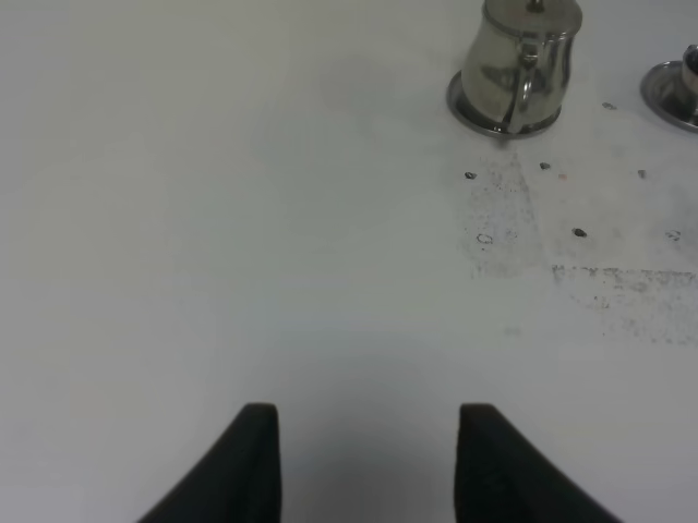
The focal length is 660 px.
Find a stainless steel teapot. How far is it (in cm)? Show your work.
Position in the image: (515, 75)
Opposite edges: (469, 53), (569, 75)
Size in the image = sqrt((569 - 469)^2 + (75 - 53)^2) = 102 px
True size: about 7.9 cm
Depth = focal length * true size / size in the image = 660 * 7.9 / 102 = 51.1 cm
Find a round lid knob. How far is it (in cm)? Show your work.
Position in the image: (531, 19)
Opposite edges: (488, 19), (581, 19)
Size in the image = 581 - 488 = 93 px
True size: about 6.9 cm
Depth = focal length * true size / size in the image = 660 * 6.9 / 93 = 49.0 cm
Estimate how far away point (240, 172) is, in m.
0.49
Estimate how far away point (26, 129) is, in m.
0.51
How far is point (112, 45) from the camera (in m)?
0.58
